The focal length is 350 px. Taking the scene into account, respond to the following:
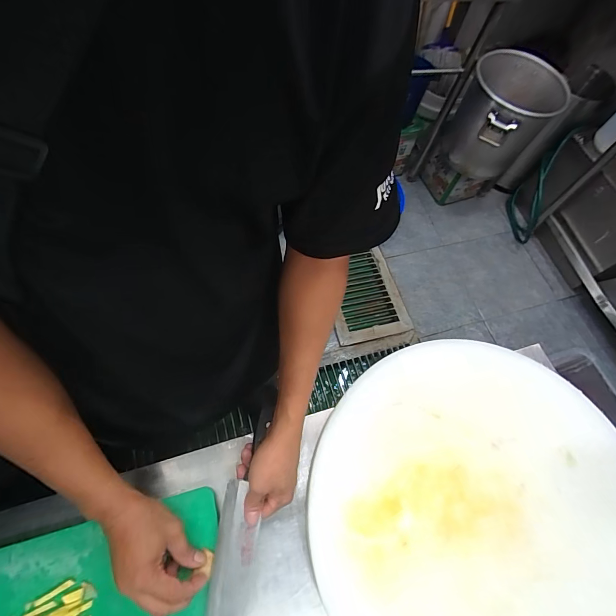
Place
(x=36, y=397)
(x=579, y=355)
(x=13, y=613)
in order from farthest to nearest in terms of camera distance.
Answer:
(x=579, y=355), (x=13, y=613), (x=36, y=397)

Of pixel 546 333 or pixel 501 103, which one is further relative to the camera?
pixel 546 333

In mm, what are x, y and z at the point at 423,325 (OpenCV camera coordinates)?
(456, 68, 1380)

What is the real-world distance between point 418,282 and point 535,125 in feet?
2.231

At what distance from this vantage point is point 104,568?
0.391 m

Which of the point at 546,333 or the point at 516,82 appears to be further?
the point at 546,333

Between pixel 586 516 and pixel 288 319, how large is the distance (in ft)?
1.401

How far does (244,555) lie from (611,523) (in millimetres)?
433

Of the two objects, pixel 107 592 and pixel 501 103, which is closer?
pixel 107 592

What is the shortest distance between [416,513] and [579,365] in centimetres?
73.0

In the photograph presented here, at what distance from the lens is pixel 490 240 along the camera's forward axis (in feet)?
5.052

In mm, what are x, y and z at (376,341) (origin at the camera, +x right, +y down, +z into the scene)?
(261, 128, 1332)

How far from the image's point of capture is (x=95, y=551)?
397 mm

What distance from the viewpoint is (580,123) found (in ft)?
4.268

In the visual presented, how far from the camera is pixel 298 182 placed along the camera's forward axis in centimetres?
26.5

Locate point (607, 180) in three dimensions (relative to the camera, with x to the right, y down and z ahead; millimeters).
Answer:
(1103, -470, 1289)

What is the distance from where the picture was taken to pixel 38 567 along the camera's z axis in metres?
0.383

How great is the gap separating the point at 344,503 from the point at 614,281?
1420 mm

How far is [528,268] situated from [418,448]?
4.526ft

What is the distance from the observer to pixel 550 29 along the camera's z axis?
128.7 centimetres

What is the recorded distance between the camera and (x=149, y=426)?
0.441 meters

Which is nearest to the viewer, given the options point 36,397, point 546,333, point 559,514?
point 36,397

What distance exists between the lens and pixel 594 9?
1.130 m
